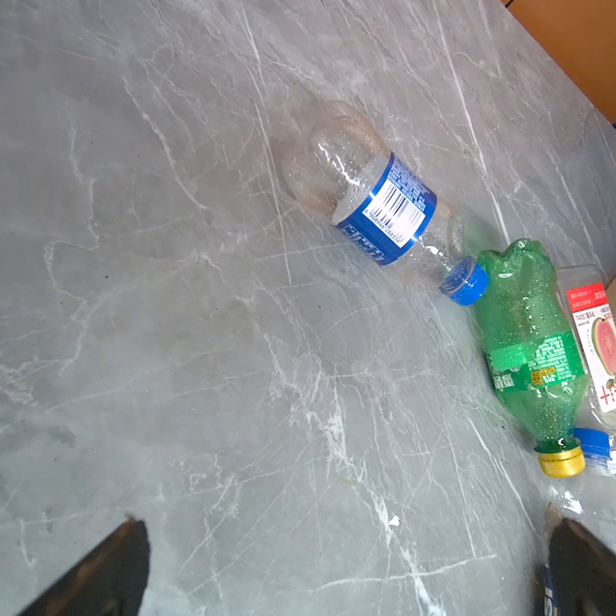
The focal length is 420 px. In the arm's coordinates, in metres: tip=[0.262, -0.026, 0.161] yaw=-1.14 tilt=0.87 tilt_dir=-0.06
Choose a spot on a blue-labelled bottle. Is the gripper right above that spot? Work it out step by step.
Blue-labelled bottle: pixel (347, 177)
Spot straight below the gripper: (208, 484)
Offset right in the image ≈ 0.052 m
Offset up in the image ≈ 0.154 m
Image right, in the arm's axes = (cos(yaw), sin(yaw)) = (cos(-1.14), sin(-1.14)) = (0.418, -0.909)
Image up, in the arm's axes = (-sin(yaw), cos(yaw)) = (0.909, 0.418)
Move = offset right × image right + offset up × image up = 0.052 × (0.418, -0.909) + 0.154 × (0.909, 0.418) = (0.162, 0.017) m
Target = tip + move = (0.262, -0.026) + (0.162, 0.017) = (0.424, -0.009) m
Distance to move = √(0.162² + 0.017²) = 0.163 m
Lined up (within 0.02 m)? 0.163 ≥ 0.02, so no
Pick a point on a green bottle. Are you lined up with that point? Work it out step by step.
Green bottle: pixel (533, 356)
Spot straight below the gripper: (208, 484)
Offset right in the image ≈ 0.201 m
Offset up in the image ≈ 0.071 m
Image right, in the arm's axes = (cos(yaw), sin(yaw)) = (cos(-1.14), sin(-1.14)) = (0.418, -0.909)
Image up, in the arm's axes = (-sin(yaw), cos(yaw)) = (0.909, 0.418)
Move = offset right × image right + offset up × image up = 0.201 × (0.418, -0.909) + 0.071 × (0.909, 0.418) = (0.149, -0.153) m
Target = tip + move = (0.262, -0.026) + (0.149, -0.153) = (0.411, -0.179) m
Distance to move = √(0.149² + (-0.153)²) = 0.214 m
Lined up (within 0.02 m)? 0.214 ≥ 0.02, so no
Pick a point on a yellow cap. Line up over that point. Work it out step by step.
Yellow cap: pixel (562, 464)
Spot straight below the gripper: (208, 484)
Offset right in the image ≈ 0.234 m
Offset up in the image ≈ 0.001 m
Image right, in the arm's axes = (cos(yaw), sin(yaw)) = (cos(-1.14), sin(-1.14)) = (0.418, -0.909)
Image up, in the arm's axes = (-sin(yaw), cos(yaw)) = (0.909, 0.418)
Move = offset right × image right + offset up × image up = 0.234 × (0.418, -0.909) + 0.001 × (0.909, 0.418) = (0.099, -0.212) m
Target = tip + move = (0.262, -0.026) + (0.099, -0.212) = (0.361, -0.238) m
Distance to move = √(0.099² + (-0.212)²) = 0.234 m
Lined up already (within 0.02 m)? 0.234 ≥ 0.02, so no
